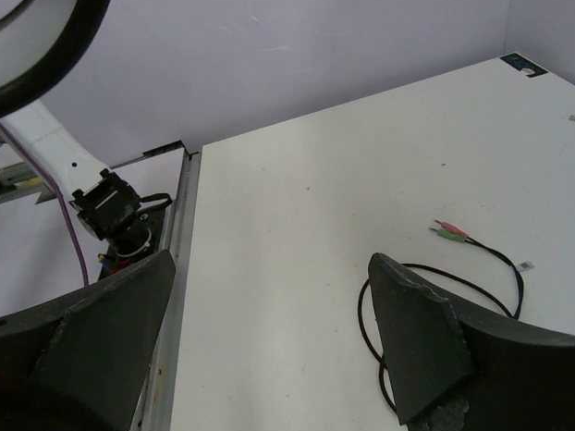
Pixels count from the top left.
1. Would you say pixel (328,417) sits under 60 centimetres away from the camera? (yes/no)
Yes
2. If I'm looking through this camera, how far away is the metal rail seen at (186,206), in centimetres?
69.3 centimetres
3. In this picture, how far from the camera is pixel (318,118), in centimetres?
77.5 centimetres
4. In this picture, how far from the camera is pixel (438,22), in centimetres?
73.6 centimetres
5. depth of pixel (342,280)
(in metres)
0.467 metres
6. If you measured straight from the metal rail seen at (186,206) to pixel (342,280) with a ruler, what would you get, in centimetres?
36.2 centimetres
